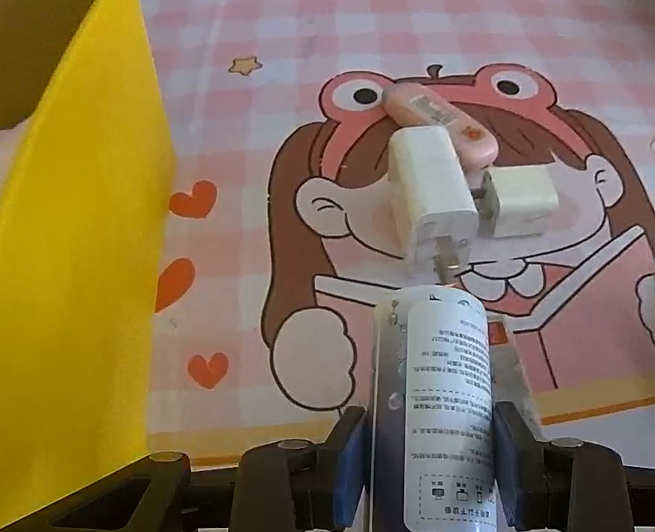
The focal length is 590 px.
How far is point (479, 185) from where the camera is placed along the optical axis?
0.277 metres

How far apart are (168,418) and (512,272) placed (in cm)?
16.0

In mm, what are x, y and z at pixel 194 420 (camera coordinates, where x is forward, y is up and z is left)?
(220, -59, 53)

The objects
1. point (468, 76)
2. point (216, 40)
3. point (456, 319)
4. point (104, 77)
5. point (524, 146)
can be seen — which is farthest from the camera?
point (216, 40)

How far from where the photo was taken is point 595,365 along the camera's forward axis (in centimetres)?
22.4

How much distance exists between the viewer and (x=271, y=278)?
0.841 ft

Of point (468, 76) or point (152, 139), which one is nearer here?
point (152, 139)

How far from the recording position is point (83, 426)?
159mm

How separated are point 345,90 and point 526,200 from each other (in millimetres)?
136

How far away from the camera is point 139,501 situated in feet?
0.294

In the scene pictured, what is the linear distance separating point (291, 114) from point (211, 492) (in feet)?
0.842

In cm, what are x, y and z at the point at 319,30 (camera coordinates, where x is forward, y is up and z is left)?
(37.0, 15.6, 1.0)

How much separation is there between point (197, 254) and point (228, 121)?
91 mm

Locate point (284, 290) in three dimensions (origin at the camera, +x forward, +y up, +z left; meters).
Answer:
(0.253, -0.010, 0.019)

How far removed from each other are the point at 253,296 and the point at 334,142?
101 mm

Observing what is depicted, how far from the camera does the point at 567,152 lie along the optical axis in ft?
0.979

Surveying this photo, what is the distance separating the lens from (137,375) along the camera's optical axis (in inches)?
8.57

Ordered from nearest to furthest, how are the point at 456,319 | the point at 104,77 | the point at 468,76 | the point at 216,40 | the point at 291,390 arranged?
1. the point at 456,319
2. the point at 104,77
3. the point at 291,390
4. the point at 468,76
5. the point at 216,40

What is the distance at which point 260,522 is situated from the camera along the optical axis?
0.249ft

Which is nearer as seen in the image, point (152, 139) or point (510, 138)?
point (152, 139)

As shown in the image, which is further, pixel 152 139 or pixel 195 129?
pixel 195 129

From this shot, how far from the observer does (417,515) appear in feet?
0.385

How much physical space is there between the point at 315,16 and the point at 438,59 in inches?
3.77
